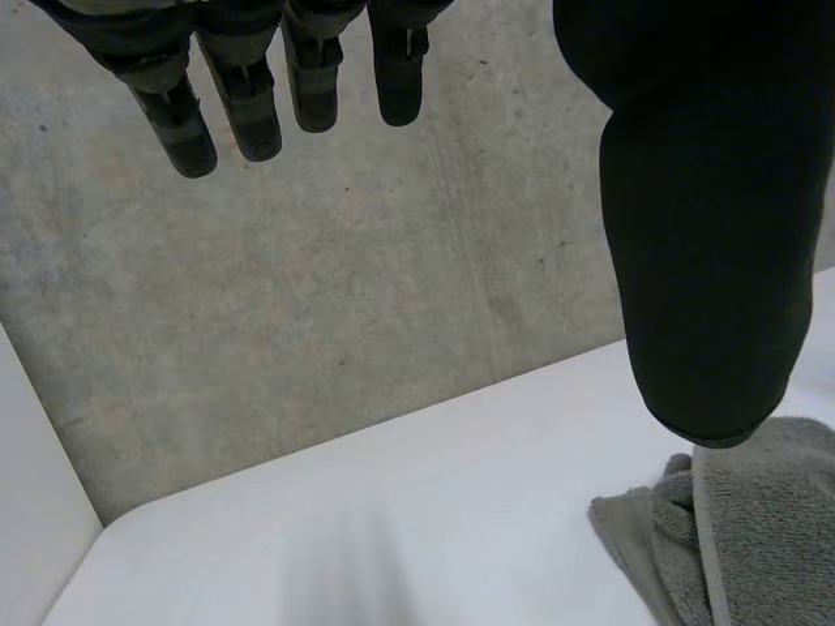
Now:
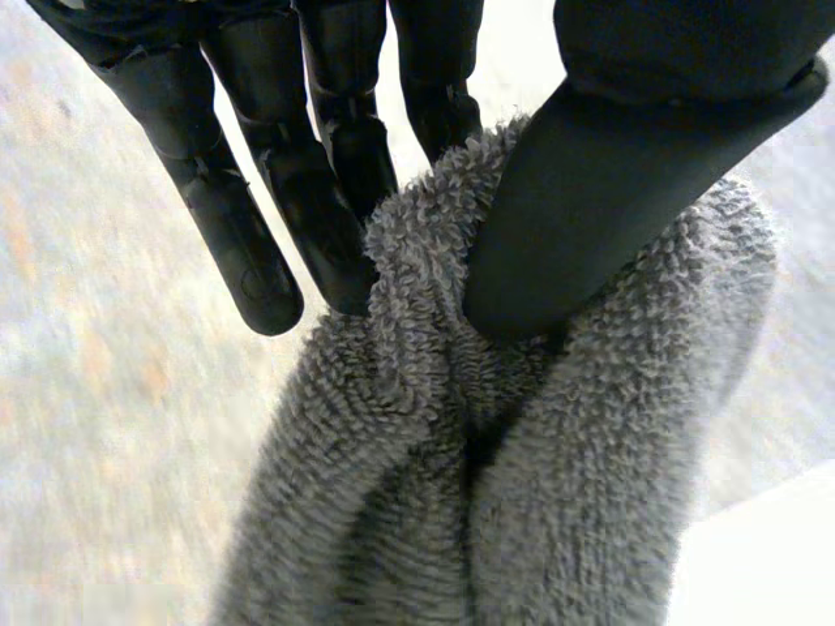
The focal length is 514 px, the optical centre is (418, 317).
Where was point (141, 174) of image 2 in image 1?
out of view
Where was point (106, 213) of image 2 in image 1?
out of view
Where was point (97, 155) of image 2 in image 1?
out of view
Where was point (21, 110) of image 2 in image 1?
out of view
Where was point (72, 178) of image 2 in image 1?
out of view
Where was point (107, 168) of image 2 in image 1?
out of view
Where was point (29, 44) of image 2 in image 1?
out of view
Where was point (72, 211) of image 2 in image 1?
out of view
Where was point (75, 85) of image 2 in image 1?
out of view
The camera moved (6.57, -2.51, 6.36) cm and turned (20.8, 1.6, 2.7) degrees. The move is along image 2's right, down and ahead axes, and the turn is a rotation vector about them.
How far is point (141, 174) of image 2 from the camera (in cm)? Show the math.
Match in image 1: out of view, so can't triangulate
Depth ~ 60.7 cm
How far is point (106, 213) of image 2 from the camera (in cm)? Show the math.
Match in image 1: out of view, so can't triangulate
Depth ~ 59.2 cm
